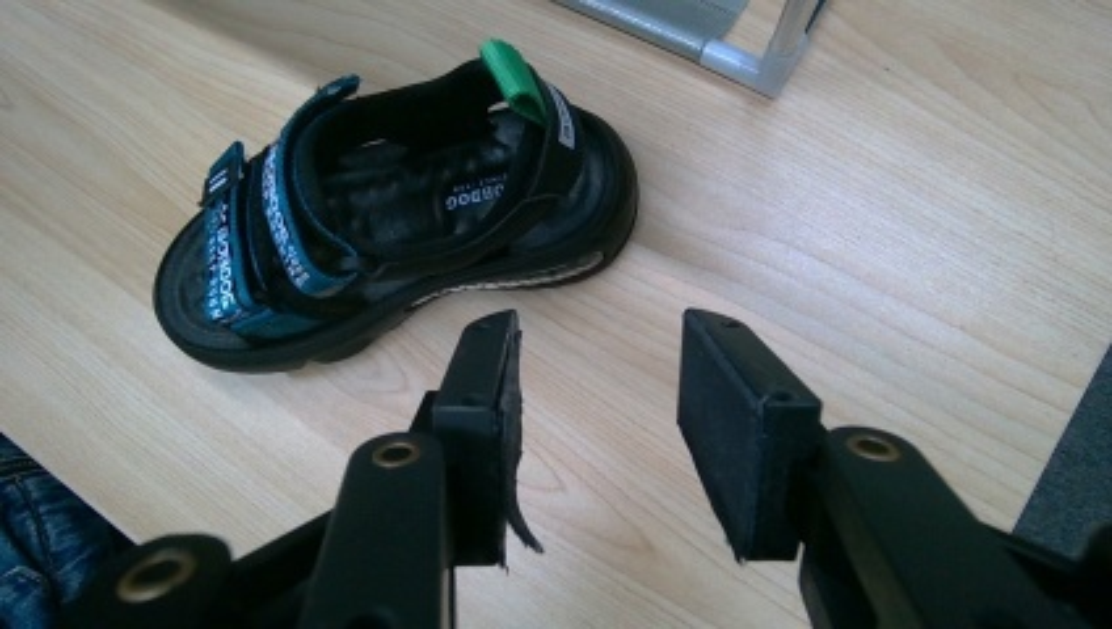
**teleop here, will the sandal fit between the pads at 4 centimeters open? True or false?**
false

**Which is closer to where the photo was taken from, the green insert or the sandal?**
The green insert sits closer.

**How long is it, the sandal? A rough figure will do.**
around 18 centimeters

